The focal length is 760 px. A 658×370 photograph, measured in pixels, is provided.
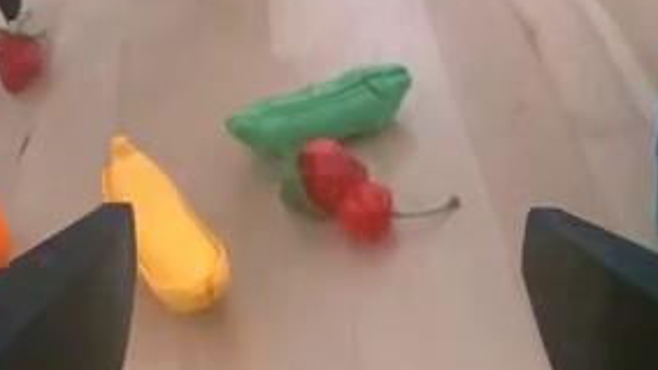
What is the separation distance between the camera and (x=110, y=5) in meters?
0.517

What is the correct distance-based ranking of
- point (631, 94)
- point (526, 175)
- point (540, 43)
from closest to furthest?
point (526, 175) → point (631, 94) → point (540, 43)

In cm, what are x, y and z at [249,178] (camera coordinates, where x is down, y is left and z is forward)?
(-0.4, 4.1, 38.4)

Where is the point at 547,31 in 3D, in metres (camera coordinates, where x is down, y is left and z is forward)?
(-0.087, -0.122, 0.431)

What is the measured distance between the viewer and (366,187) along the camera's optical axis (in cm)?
34.4

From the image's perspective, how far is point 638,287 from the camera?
0.084m

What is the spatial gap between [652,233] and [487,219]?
6.7 cm

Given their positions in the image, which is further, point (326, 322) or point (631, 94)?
point (631, 94)

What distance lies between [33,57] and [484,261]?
0.991 ft

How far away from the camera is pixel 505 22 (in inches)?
17.43

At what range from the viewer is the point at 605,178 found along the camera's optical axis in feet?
1.167

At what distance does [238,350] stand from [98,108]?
0.194m

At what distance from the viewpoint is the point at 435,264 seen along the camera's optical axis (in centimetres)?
33.5

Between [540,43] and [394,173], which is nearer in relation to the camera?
[394,173]

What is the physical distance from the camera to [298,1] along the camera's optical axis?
48.6 centimetres

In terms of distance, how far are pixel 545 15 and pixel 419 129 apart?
11.6cm

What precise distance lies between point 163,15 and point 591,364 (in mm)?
448

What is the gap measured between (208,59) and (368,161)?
0.450 feet

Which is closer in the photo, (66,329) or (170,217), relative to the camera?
(66,329)

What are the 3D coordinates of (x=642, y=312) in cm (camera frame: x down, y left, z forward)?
(1.3, -3.3, 8.4)

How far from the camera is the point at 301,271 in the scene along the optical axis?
34.1 cm

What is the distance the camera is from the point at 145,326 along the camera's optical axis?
33.0cm

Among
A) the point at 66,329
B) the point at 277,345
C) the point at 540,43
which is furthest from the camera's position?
the point at 540,43
